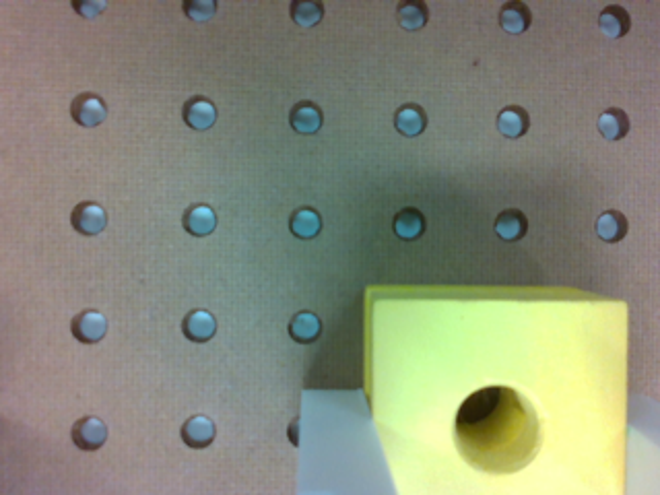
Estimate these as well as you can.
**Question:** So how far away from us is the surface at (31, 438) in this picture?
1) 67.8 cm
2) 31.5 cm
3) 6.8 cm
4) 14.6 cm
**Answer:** 4)

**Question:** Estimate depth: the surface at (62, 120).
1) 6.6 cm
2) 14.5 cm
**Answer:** 2)

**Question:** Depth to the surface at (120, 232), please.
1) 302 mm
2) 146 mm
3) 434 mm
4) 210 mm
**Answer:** 2)

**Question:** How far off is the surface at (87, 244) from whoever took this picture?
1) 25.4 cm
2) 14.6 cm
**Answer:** 2)

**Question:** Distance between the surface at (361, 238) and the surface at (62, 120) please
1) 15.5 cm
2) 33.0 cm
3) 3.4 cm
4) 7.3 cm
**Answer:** 4)

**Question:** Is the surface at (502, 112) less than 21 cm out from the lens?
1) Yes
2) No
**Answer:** 1)

